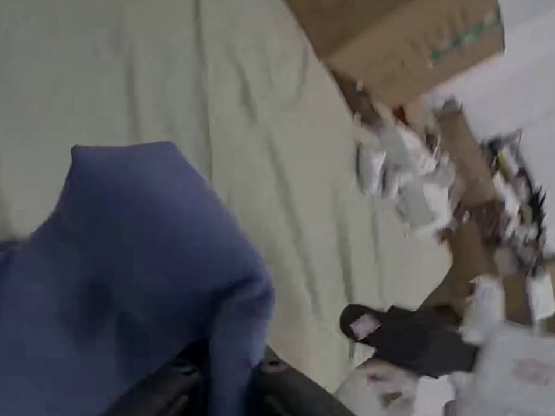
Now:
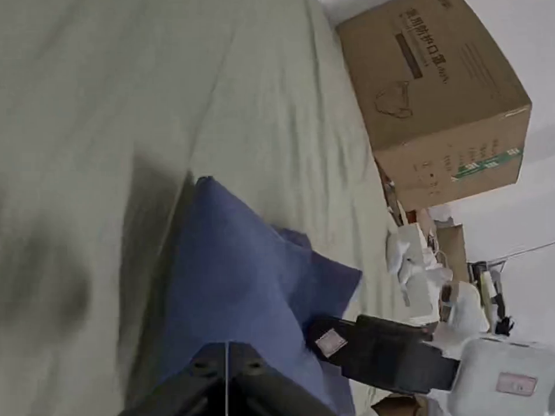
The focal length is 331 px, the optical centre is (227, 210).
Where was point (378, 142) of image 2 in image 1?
[325, 46]
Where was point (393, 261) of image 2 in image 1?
[368, 179]
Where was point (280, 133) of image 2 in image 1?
[99, 106]
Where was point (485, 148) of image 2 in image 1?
[453, 21]
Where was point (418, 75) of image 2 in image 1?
out of view
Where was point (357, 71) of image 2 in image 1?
out of view
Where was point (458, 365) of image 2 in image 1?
moved
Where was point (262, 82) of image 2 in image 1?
[67, 53]
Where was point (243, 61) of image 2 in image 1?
[30, 44]
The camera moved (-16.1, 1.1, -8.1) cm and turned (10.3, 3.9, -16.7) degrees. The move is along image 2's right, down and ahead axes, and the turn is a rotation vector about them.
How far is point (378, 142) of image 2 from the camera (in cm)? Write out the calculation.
Match in image 1: (325, 46)
Lens distortion: too large to triangulate
Depth by eye ≈ 86.4 cm
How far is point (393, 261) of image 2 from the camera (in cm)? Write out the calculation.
Match in image 1: (368, 179)
Lens distortion: too large to triangulate
Depth by eye ≈ 68.6 cm
